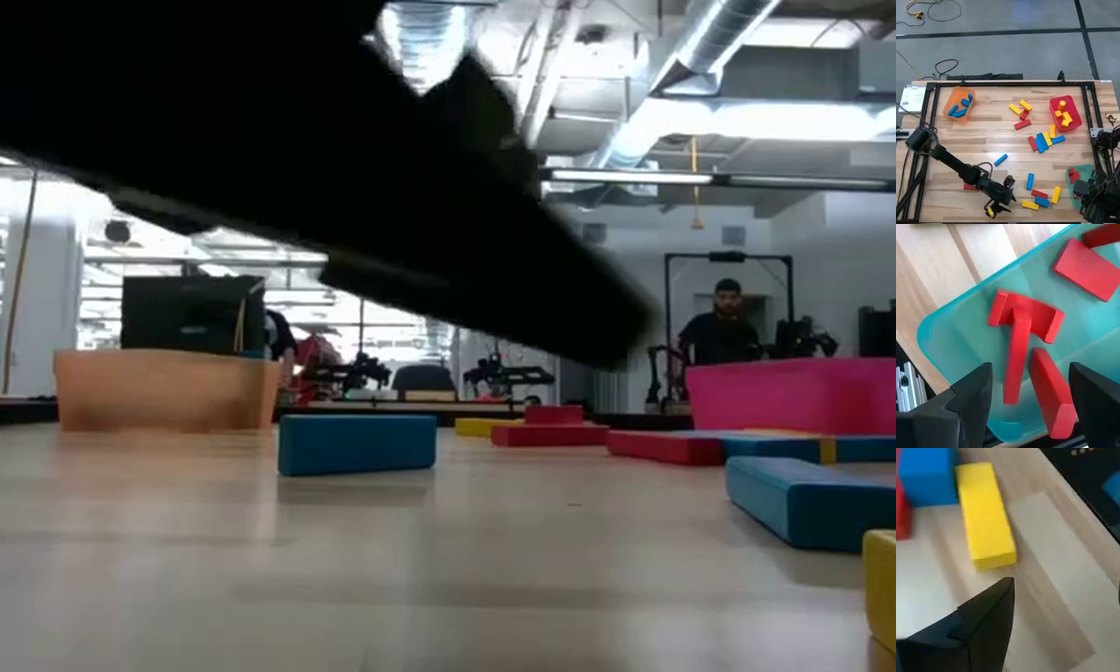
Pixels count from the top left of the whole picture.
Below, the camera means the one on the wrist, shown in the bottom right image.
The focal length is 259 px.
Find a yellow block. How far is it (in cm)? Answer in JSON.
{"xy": [984, 515], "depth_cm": 15.4}
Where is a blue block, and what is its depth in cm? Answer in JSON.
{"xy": [929, 458], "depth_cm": 15.7}
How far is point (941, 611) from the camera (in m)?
0.136
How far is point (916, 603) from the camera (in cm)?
13.7
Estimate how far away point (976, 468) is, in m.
0.175
